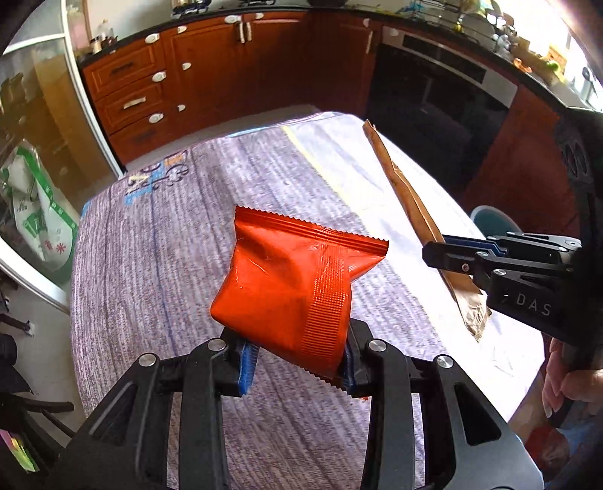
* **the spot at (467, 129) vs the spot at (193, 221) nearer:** the spot at (193, 221)
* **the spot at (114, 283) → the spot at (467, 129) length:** 0.973 metres
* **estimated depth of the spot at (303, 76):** 1.140 metres
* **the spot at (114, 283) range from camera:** 0.216 metres
